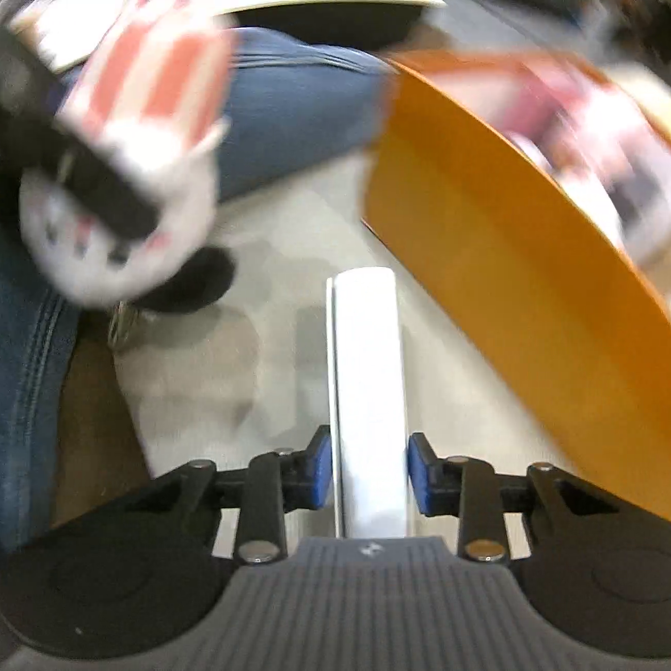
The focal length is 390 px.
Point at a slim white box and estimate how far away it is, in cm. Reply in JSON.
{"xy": [369, 372], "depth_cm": 13.0}
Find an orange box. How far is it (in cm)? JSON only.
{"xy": [559, 320], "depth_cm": 15.3}
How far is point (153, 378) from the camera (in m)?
0.185
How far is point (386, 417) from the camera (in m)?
0.127
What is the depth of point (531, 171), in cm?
12.3
